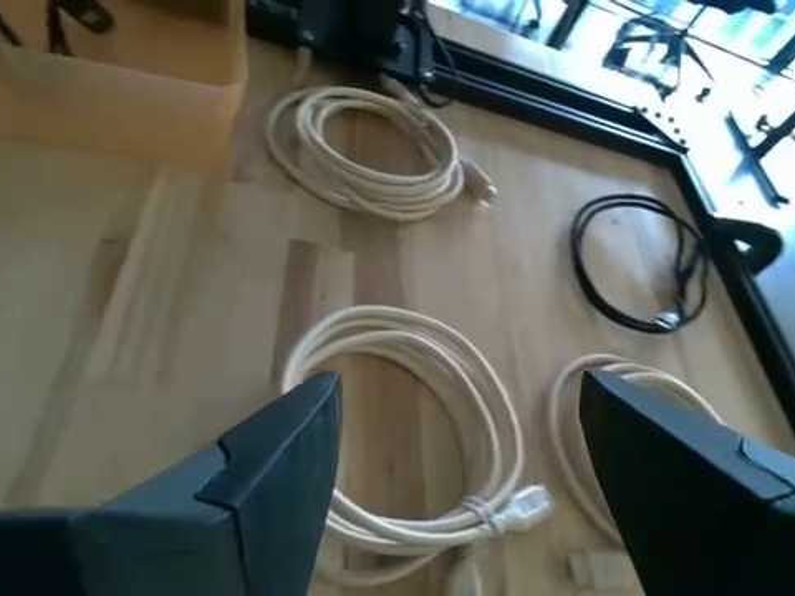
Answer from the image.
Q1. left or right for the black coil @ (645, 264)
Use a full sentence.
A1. The black coil @ (645, 264) is positioned to the gripper's right.

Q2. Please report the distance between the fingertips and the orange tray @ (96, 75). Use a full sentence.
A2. Right now, the orange tray @ (96, 75) is 300 mm from the gripper tips.

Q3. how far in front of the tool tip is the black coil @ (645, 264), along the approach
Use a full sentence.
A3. Along where the gripper points, the separation between its tips and the black coil @ (645, 264) is 369 mm.

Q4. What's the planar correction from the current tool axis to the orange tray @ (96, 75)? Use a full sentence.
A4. The in-plane displacement from the gripper axis to the orange tray @ (96, 75) amounts to 189 mm to the left and 69 mm up.

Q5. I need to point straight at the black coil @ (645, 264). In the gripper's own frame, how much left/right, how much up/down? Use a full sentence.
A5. In the end effector's frame, pointing the fingers straight at the black coil @ (645, 264) calls for a shift of 194 mm to the right and 84 mm down.

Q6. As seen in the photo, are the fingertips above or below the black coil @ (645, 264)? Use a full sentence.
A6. The fingertips appear below the black coil @ (645, 264) in the photo.

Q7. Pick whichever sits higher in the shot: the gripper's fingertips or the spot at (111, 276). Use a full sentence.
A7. The spot at (111, 276) is higher in the shot.

